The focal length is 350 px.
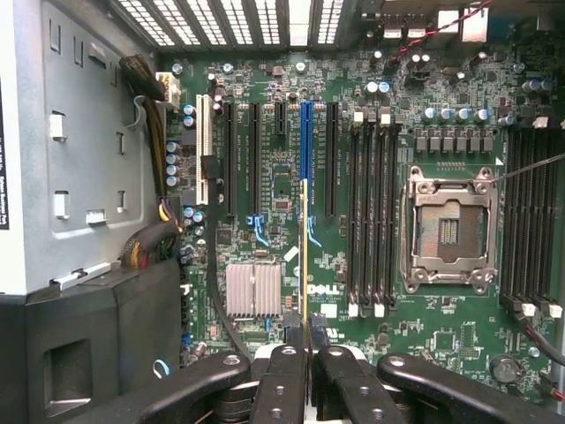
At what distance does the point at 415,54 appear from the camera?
27.3 cm

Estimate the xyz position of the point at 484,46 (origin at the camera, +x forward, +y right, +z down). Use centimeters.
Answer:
(27.2, 16.1, -13.5)

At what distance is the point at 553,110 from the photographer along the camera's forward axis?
0.272 metres

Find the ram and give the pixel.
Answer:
(305, 255)

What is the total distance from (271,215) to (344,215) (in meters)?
0.060

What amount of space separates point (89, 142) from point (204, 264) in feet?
0.446

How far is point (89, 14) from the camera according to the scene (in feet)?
0.636

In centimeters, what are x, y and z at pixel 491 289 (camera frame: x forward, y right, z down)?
(28.4, 17.3, 6.0)

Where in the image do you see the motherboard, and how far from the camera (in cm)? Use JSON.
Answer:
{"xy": [441, 340], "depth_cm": 28.9}

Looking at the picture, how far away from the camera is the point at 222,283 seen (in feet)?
0.963

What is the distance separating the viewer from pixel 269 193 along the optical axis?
28.8cm

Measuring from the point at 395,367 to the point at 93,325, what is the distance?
0.144 m

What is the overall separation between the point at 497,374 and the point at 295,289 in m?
0.182

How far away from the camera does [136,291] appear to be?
20.0 cm

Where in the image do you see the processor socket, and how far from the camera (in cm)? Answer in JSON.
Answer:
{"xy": [448, 231], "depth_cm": 28.1}

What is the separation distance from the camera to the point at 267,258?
0.956 feet

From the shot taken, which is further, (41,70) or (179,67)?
(179,67)

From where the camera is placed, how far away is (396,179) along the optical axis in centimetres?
28.1

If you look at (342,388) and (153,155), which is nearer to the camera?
(342,388)

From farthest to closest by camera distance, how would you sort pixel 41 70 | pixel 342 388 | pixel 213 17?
pixel 213 17 > pixel 41 70 > pixel 342 388
